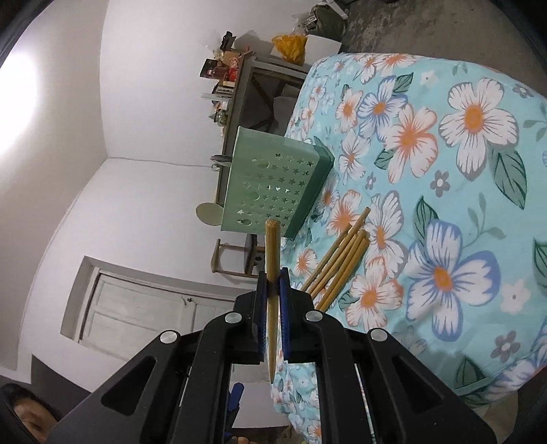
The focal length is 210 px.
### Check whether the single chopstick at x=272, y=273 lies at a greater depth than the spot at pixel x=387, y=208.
no

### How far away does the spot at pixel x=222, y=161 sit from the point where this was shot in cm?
28.5

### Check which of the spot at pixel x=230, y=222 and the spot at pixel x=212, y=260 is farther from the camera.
spot at pixel x=212, y=260

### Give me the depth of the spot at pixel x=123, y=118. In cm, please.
205.5

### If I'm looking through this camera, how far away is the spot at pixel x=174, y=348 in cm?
6.1

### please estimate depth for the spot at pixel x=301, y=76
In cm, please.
86.5

